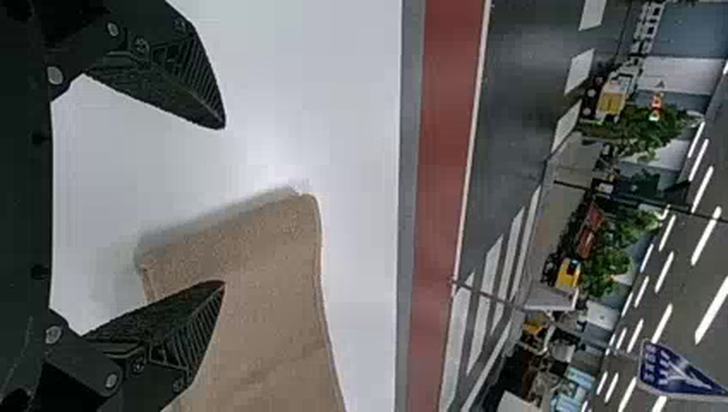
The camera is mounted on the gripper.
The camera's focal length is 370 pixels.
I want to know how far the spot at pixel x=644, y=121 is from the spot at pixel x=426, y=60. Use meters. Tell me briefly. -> Best guess: 7.55 m.
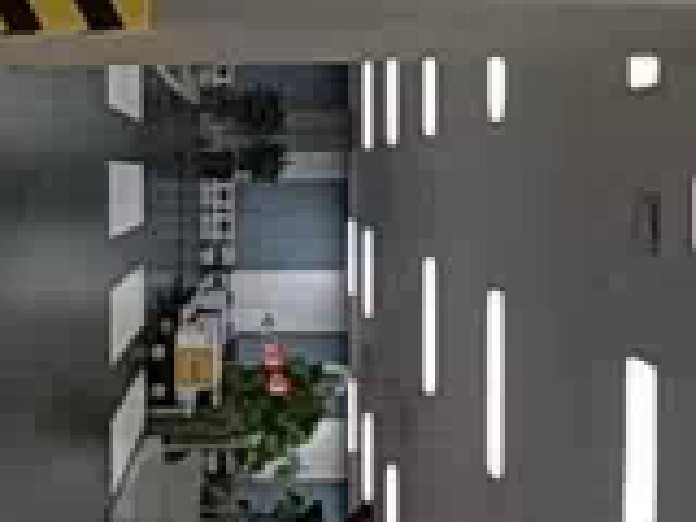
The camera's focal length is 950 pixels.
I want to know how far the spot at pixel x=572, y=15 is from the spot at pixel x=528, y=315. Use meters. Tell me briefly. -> Best guess: 3.91 m.
